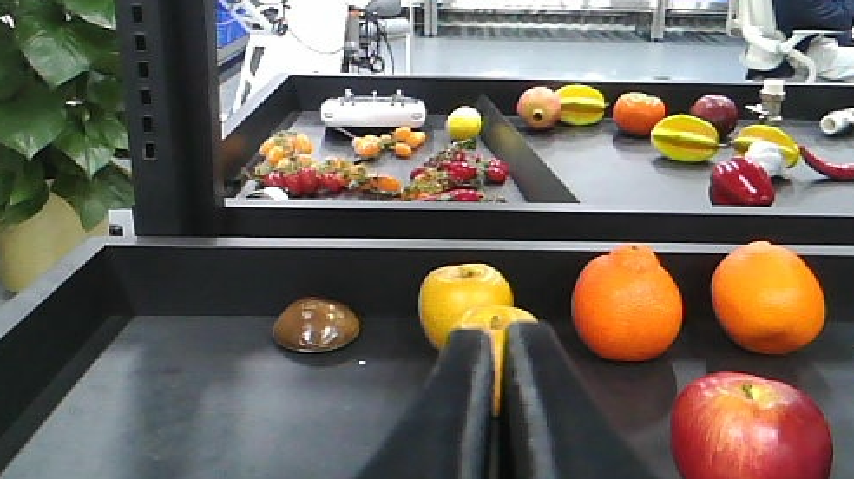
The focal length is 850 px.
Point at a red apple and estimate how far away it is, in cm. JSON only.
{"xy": [748, 448], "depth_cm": 51.4}
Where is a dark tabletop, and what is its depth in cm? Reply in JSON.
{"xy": [174, 467], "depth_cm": 58.0}
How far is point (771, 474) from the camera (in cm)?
50.9
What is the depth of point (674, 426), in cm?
56.3
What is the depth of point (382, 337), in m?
0.774
